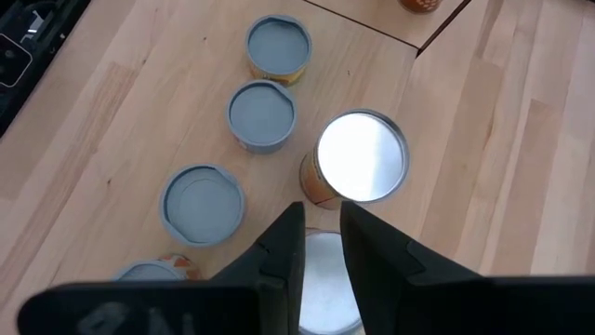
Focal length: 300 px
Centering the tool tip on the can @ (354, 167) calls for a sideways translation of 1.1 in right.
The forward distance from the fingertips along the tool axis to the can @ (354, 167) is 4.0 in.
